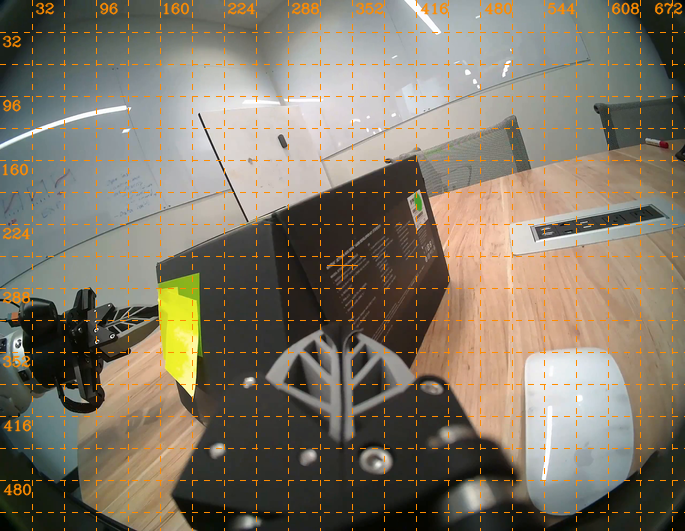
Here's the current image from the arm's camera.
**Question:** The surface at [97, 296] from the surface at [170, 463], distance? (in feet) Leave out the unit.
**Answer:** 6.1

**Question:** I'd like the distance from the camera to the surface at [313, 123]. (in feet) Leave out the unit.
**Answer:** 9.4

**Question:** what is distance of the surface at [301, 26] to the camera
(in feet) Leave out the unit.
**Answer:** 8.0

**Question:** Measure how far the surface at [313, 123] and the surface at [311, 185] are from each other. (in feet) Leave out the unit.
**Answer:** 2.5

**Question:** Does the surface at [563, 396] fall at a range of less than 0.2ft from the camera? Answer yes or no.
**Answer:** no

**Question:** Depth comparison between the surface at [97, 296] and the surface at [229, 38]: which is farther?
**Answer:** surface at [229, 38]

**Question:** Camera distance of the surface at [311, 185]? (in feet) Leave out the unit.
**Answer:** 9.0

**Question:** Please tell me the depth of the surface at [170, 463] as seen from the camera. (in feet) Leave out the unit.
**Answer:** 0.6

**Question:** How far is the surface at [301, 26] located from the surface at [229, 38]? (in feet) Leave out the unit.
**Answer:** 2.6

